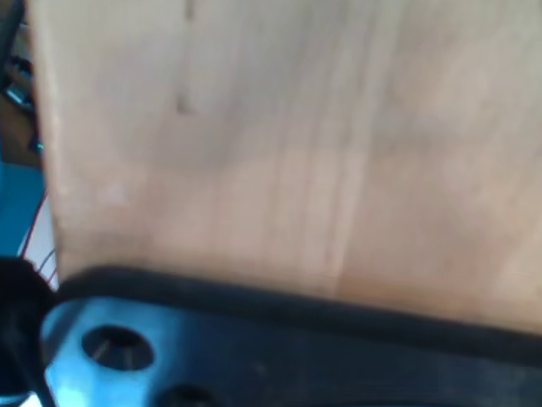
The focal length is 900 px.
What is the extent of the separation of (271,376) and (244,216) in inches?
1.20

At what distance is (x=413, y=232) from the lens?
0.127 metres

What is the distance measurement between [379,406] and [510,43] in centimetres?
5.9

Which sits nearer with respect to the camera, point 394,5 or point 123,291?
point 394,5

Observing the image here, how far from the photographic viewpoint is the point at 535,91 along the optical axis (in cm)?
10.9

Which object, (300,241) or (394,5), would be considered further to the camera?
(300,241)

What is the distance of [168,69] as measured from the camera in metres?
0.113

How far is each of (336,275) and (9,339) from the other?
5.7 cm

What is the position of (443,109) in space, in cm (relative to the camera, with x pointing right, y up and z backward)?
(2.1, 1.1, -11.2)

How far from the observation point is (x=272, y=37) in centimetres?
10.8

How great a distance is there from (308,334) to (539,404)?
0.037 m

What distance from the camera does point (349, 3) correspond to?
104mm

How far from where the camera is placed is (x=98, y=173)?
0.414 ft

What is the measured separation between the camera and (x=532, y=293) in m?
0.132

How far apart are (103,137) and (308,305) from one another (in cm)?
4.1

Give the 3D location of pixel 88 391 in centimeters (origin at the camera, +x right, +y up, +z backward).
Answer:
(-3.1, -3.2, -15.4)

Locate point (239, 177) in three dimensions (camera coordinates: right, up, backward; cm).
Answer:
(-0.4, 0.4, -12.3)

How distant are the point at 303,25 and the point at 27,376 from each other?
0.079 meters

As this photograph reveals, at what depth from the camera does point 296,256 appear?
133 millimetres

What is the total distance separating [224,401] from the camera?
0.150 metres

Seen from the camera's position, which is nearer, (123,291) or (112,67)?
(112,67)
